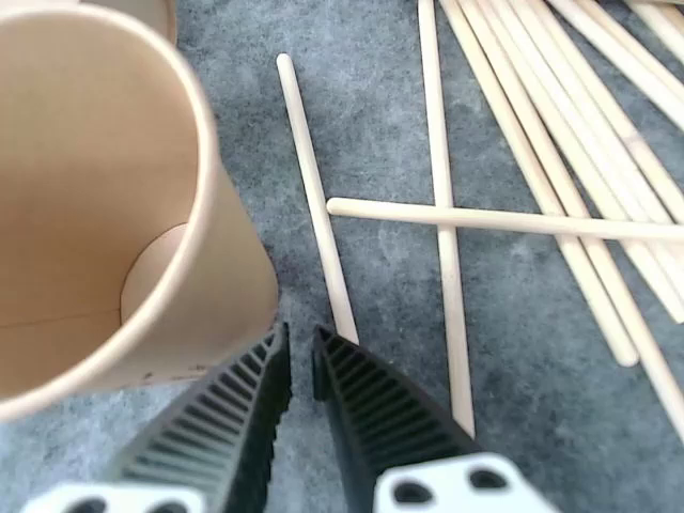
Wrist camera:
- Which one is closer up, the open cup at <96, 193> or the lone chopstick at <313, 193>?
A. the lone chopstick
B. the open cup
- B. the open cup
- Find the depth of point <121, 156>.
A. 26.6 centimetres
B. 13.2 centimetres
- B. 13.2 centimetres
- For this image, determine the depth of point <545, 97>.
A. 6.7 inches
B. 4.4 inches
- A. 6.7 inches
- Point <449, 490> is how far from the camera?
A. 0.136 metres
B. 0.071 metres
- B. 0.071 metres
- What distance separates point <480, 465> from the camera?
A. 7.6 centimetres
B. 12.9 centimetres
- A. 7.6 centimetres
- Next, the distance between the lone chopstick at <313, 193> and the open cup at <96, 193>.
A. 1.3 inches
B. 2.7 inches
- B. 2.7 inches
